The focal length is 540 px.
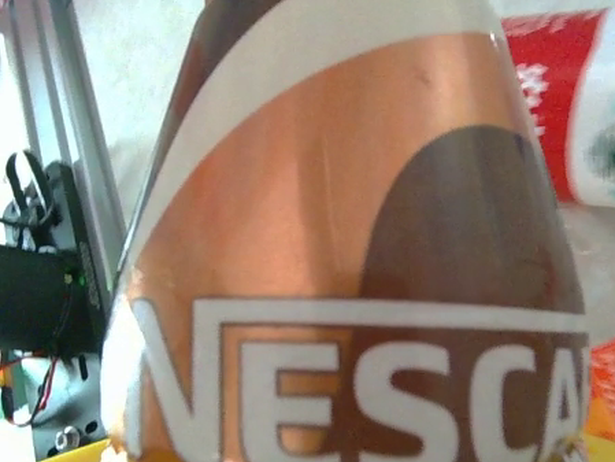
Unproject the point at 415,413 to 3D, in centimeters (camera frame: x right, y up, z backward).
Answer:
(1.0, -1.7, -4.8)

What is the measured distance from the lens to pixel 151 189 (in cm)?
6.4

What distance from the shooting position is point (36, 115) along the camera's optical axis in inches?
17.12

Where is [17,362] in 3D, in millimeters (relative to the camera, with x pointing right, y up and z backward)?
(-183, -83, -347)

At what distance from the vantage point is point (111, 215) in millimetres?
353

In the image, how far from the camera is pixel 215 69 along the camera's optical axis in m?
0.063

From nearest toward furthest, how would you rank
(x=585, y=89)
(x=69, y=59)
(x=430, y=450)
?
(x=430, y=450) → (x=585, y=89) → (x=69, y=59)

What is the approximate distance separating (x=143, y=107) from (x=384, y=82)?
335mm

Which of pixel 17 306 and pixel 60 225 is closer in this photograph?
pixel 17 306

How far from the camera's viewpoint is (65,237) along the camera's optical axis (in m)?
0.356

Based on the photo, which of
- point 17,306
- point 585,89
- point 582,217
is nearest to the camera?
point 585,89

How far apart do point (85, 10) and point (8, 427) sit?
1.019 feet

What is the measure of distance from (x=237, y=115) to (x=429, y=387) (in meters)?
0.034

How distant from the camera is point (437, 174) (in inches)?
2.05

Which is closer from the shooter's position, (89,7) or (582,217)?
(582,217)

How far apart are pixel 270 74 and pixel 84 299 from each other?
311mm

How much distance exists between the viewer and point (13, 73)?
47.1 cm

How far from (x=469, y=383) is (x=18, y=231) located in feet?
1.284

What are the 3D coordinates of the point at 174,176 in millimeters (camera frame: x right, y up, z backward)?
(-15, 6, -62)

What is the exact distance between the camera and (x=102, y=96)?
39.3cm

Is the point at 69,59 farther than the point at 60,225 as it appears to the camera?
Yes

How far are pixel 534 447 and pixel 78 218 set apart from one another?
1.177ft

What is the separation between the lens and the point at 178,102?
6.6 cm
